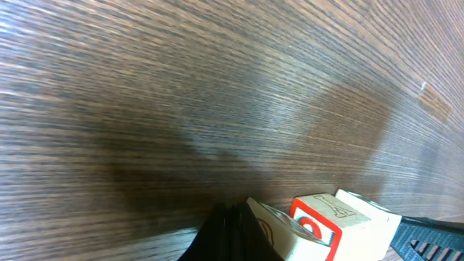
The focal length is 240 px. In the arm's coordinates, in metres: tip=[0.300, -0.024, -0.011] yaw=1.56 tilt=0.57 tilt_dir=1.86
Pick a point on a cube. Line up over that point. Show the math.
Cube: pixel (299, 246)
Where the gripper would land: (223, 206)
Gap right in the image ≈ 0.014 m
Gap up in the image ≈ -0.004 m
Image right, in the arm's axes = (cos(yaw), sin(yaw)) = (cos(1.56), sin(1.56)) = (0.011, 1.000)
Image up, in the arm's axes = (-sin(yaw), cos(yaw)) = (-1.000, 0.011)
Move = gap right * image right + gap up * image up = 0.014 * (0.011, 1.000) + (-0.004) * (-1.000, 0.011) = (0.004, 0.014) m
New position = tip + move = (0.300, -0.024) + (0.004, 0.014) = (0.304, -0.010) m
Distance to move = sqrt(0.004^2 + 0.014^2) = 0.015 m
Lined up already (within 0.02 m)? 0.015 < 0.02, so yes
